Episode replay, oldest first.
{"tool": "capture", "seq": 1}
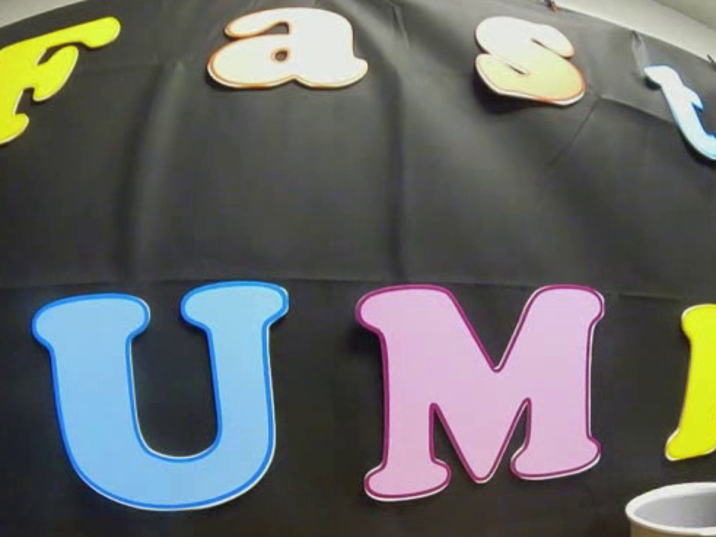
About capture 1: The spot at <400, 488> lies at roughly 482 mm from the camera.
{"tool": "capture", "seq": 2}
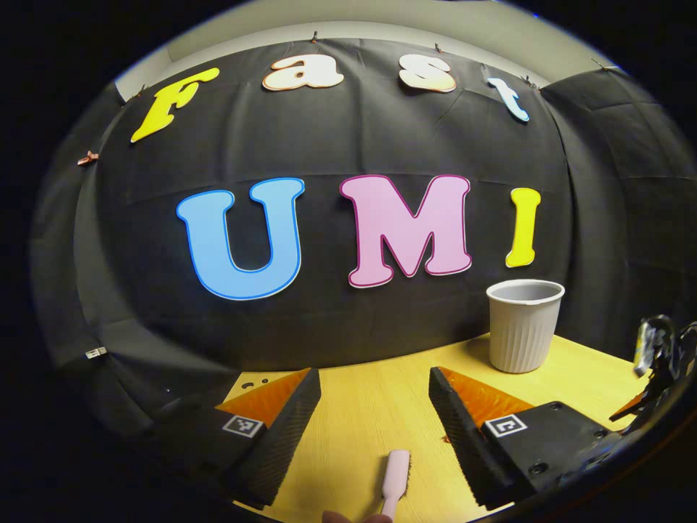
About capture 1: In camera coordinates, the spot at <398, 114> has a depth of 588 mm.
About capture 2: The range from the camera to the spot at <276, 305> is 510 mm.
